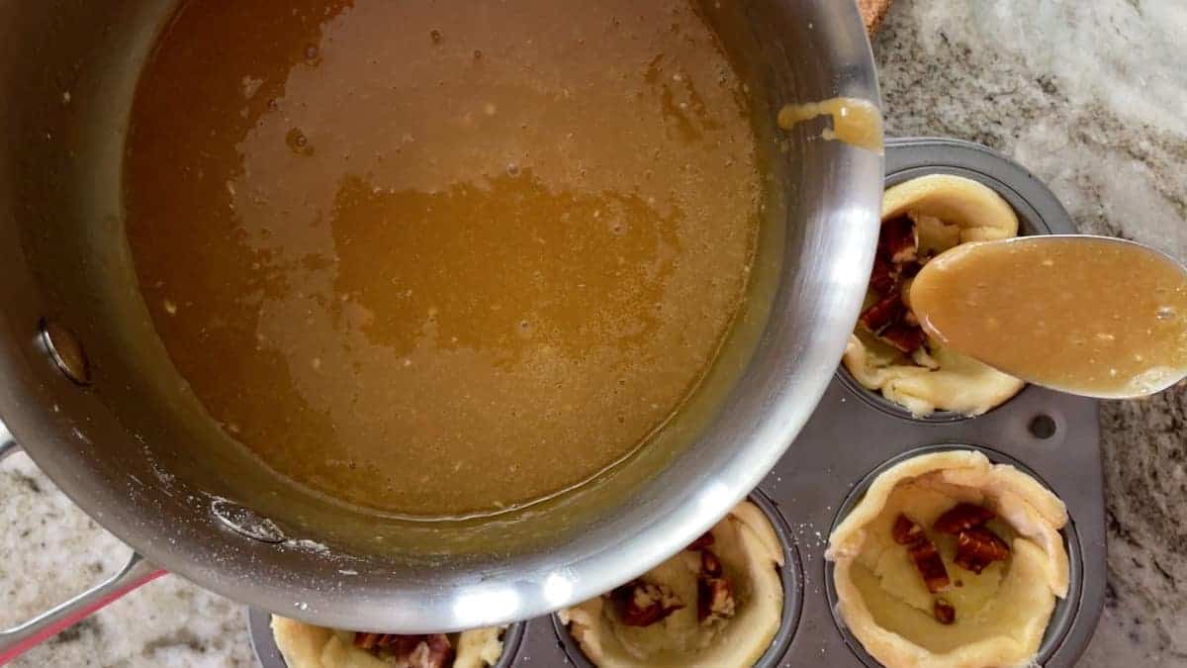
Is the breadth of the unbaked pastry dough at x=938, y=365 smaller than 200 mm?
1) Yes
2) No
1
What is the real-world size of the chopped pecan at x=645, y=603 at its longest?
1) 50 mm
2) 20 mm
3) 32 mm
2
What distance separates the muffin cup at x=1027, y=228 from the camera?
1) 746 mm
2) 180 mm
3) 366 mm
3
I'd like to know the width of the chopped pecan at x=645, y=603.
12 mm.
